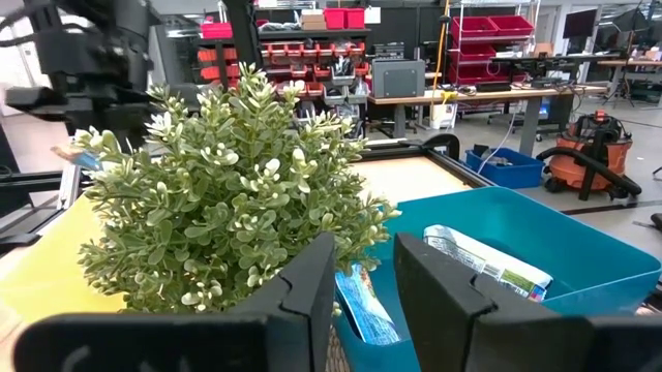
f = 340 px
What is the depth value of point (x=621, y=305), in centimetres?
26.0 cm.
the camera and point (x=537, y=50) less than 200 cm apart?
No.
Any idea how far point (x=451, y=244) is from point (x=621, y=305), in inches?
5.6 in.
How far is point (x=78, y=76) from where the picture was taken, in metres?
0.311 m.
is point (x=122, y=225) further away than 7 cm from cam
Yes.
